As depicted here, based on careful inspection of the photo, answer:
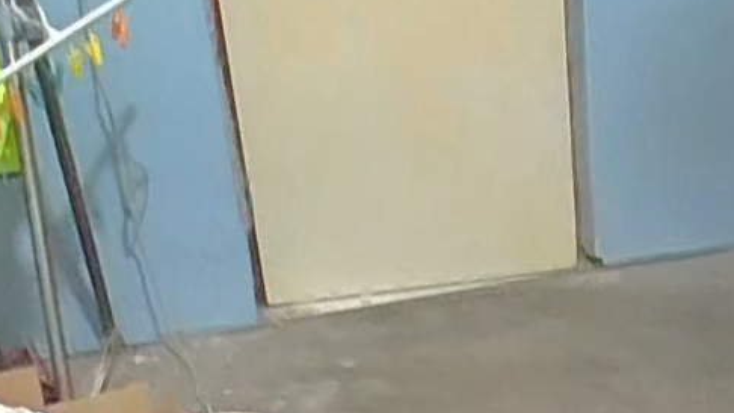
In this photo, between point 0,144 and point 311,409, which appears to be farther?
point 311,409

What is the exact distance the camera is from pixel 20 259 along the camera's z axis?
1.86 metres

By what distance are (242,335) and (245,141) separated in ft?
1.48

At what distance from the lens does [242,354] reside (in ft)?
6.99

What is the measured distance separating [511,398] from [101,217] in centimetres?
103.6

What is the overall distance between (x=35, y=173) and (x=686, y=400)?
133.2 centimetres

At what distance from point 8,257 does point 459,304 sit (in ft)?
3.05

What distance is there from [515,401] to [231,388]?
59.1 cm

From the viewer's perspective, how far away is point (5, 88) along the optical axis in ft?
5.48

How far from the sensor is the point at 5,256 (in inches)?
73.35

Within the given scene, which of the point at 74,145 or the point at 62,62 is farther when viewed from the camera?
the point at 74,145

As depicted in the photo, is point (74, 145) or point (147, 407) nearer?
point (147, 407)

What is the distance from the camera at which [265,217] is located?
247.8 cm

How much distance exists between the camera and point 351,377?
201.5cm

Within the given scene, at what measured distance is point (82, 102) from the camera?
80.84 inches

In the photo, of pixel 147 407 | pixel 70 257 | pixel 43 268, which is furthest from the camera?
pixel 70 257

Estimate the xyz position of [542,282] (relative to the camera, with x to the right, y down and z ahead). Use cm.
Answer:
(39.6, 17.1, 219.0)

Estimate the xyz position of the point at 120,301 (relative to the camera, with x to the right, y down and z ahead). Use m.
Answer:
(-0.609, 0.235, 2.402)

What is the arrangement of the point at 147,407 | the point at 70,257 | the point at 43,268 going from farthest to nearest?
the point at 70,257
the point at 43,268
the point at 147,407

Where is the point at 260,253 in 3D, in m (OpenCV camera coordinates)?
(-0.291, 0.128, 2.658)

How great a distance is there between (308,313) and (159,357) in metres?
0.35

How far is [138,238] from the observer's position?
2.36 metres

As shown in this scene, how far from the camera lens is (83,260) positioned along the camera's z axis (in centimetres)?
213.1
